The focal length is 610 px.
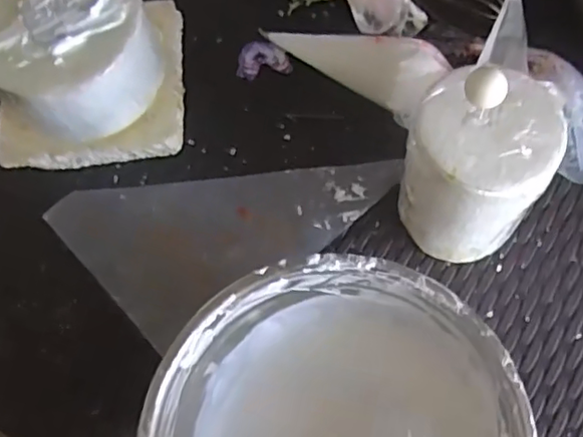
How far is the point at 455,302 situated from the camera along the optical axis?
0.408 metres

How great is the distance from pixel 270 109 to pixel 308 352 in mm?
245

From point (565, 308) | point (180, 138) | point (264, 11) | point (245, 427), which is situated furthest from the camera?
point (264, 11)

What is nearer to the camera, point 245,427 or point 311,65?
point 245,427

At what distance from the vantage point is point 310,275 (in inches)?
16.91

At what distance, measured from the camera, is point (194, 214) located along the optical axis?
21.29 inches

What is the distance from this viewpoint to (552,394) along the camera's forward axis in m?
0.482

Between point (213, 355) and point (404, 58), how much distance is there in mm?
305

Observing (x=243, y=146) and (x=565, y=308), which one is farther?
(x=243, y=146)

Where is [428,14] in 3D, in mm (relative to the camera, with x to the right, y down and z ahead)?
(137, -202, 601)

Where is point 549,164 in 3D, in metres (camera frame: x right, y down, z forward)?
(0.170, -0.035, 0.394)

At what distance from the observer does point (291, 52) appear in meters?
0.614

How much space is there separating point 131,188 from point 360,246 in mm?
216

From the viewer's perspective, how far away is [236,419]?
1.493 ft

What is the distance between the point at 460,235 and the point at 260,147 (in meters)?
0.213

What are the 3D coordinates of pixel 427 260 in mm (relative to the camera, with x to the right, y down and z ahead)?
(120, 37, 531)

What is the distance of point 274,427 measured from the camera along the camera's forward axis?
45.4 cm

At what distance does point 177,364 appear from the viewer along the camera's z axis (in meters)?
0.408

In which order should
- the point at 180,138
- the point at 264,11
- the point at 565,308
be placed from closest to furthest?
1. the point at 565,308
2. the point at 180,138
3. the point at 264,11

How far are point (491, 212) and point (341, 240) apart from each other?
156 millimetres

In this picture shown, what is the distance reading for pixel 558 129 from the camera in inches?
15.71

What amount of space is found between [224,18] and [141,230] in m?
0.247

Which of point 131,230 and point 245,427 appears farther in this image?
point 131,230
